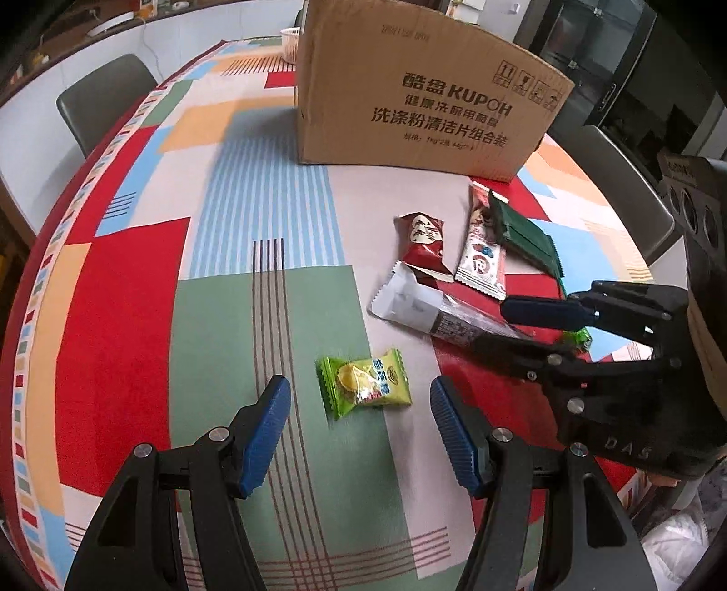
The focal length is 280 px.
Prompt: how far away is the cardboard box at pixel <417, 92> from the camera in this shot
Tell me briefly.
Response: Roughly 6.1 in from the viewpoint.

Prompt: Distance between the cardboard box at pixel <417, 92> and the surface at <234, 126> please
Tell me briefly.
Response: Roughly 7.8 in.

Prompt: Depth order question: does the surface at <234, 126> come after the small green candy packet at pixel <364, 382> going away from the camera?
Response: Yes

Prompt: Which one is more distant from the lens: the surface at <506, 177> or the surface at <334, 460>? Tell me briefly.
Response: That's the surface at <506, 177>.

Prompt: Find the distance between the surface at <506, 177> and the small green candy packet at pixel <364, 382>. Tell me briefly.
Response: My estimate is 10.6 in.

